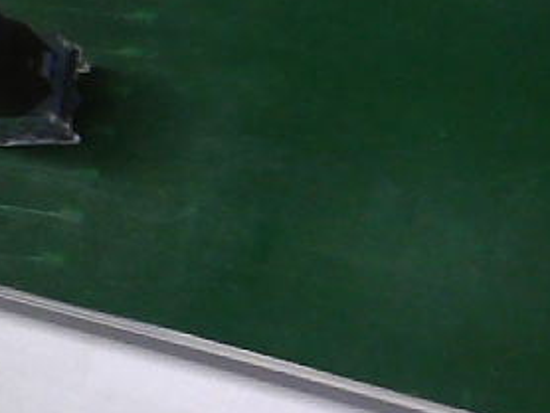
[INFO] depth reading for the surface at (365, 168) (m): 0.293
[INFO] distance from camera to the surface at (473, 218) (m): 0.280
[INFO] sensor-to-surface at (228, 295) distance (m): 0.291
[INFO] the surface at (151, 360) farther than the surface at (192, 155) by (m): 0.058
